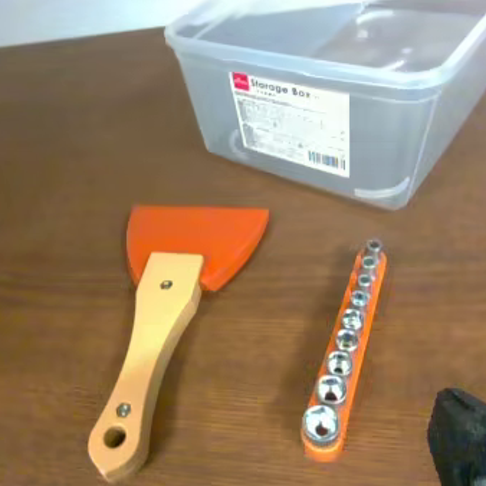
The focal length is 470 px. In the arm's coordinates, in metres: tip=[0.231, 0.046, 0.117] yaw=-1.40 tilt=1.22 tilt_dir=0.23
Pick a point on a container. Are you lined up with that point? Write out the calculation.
Container: pixel (337, 78)
Spot straight below the gripper: below the image
Gap right in the image ≈ 0.061 m
Gap up in the image ≈ 0.191 m
Image right, in the arm's axes = (cos(yaw), sin(yaw)) = (cos(-1.40), sin(-1.40)) = (0.170, -0.985)
Image up, in the arm's axes = (-sin(yaw), cos(yaw)) = (0.985, 0.170)
Move = gap right × image right + gap up × image up = 0.061 × (0.170, -0.985) + 0.191 × (0.985, 0.170) = (0.199, -0.028) m
New position = tip + move = (0.231, 0.046) + (0.199, -0.028) = (0.430, 0.018) m
Distance to move = √(0.199² + (-0.028)²) = 0.201 m
Lined up (within 0.02 m)? 0.201 ≥ 0.02, so no
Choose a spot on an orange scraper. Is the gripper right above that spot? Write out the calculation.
Orange scraper: pixel (193, 243)
Spot straight below the gripper: below the image
Gap right in the image ≈ -0.032 m
Gap up in the image ≈ 0.169 m
Image right, in the arm's axes = (cos(yaw), sin(yaw)) = (cos(-1.40), sin(-1.40)) = (0.170, -0.985)
Image up, in the arm's axes = (-sin(yaw), cos(yaw)) = (0.985, 0.170)
Move = gap right × image right + gap up × image up = -0.032 × (0.170, -0.985) + 0.169 × (0.985, 0.170) = (0.161, 0.060) m
New position = tip + move = (0.231, 0.046) + (0.161, 0.060) = (0.392, 0.106) m
Distance to move = √(0.161² + 0.060²) = 0.172 m
Lined up (within 0.02 m)? 0.172 ≥ 0.02, so no
